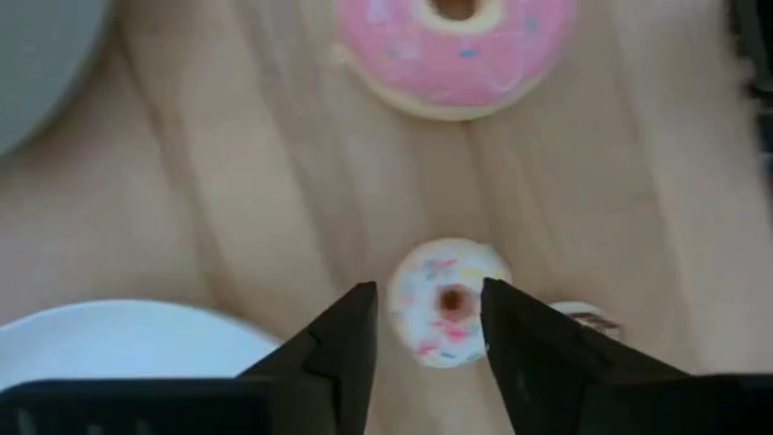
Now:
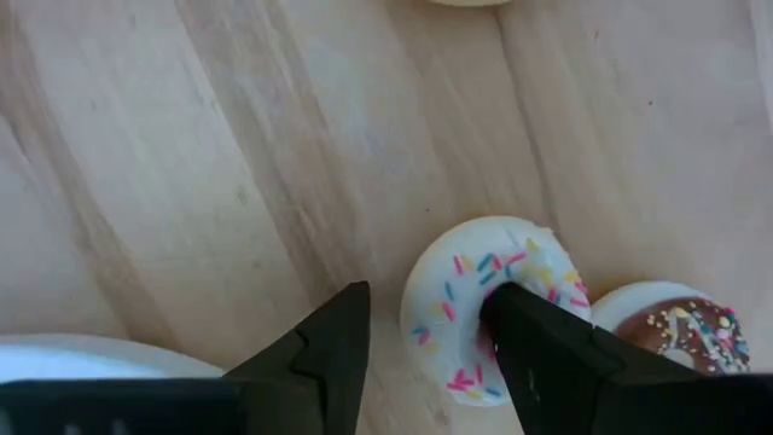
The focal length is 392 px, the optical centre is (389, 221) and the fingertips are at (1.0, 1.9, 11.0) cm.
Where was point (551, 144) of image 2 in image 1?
[498, 197]
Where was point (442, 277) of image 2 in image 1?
[416, 274]
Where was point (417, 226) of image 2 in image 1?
[403, 242]
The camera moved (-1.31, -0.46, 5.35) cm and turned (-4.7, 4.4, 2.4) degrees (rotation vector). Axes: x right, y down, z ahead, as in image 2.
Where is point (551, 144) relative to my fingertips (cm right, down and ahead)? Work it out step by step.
In image 1: (498, 197)
Lens distortion: small
With the camera's turn undone = (498, 197) rotated by (4.7, -4.4, -2.4) degrees = (465, 161)
Shift in x = 465 - 551 = -86 px
Pixels from centre = 465 - 389 = 76 px
Depth = (focal length × move right - pixels from centre × move ahead) / shift = (392 × (-1.31) - 76 × 5.35) / (-86) = (-513.52 - 406.6) / (-86) = -920.12 / (-86) = 10.7 cm
Right of the camera = (x - centre x) × depth / focal length = (551 - 389) × 10.7 / 392 = 4.4 cm
Down from the camera = (y - centre y) × depth / focal length = (144 - 221) × 10.7 / 392 = -2.1 cm
From the fingertips = (right, down, depth) - fingertips = (4.4, -2.1, 10.7) - (1.0, 1.9, 11.0) = (3.4, -4.0, -0.3) cm
Would closing now pinch that exact spot? no
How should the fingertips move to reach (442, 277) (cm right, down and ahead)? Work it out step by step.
In image 1: (416, 274)
Lens distortion: small
With the camera's turn undone = (416, 274) rotated by (4.7, -4.4, -2.4) degrees = (387, 241)
Shift in x = 387 - 442 = -55 px
Pixels from centre = 387 - 389 = -2 px
Depth = (focal length × move right - pixels from centre × move ahead) / shift = (392 × (-1.31) - (-2) × 5.35) / (-55) = (-513.52 - (-10.7)) / (-55) = -502.82 / (-55) = 9.1 cm
Right of the camera = (x - centre x) × depth / focal length = (442 - 389) × 9.1 / 392 = 1.2 cm
Down from the camera = (y - centre y) × depth / focal length = (277 - 221) × 9.1 / 392 = 1.3 cm
From the fingertips = (right, down, depth) - fingertips = (1.2, 1.3, 9.1) - (1.0, 1.9, 11.0) = (0.2, -0.6, -1.9) cm
Would closing now pinch that exact spot? maybe
